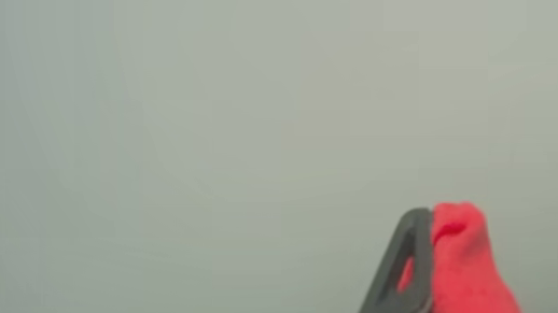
Q: Please tell me the depth of the spot at (73, 269) as seen from the camera. Measure in cm. Digits only.
A: 79
Q: Please tell me the depth of the spot at (437, 153) as seen from the camera. Measure in cm. Digits only.
A: 60
Q: Please tell me the depth of the spot at (456, 75) as seen from the camera. Measure in cm. Digits only.
A: 56
Q: Please tell me the depth of the spot at (462, 121) as seen from the camera. Measure in cm. Digits only.
A: 58
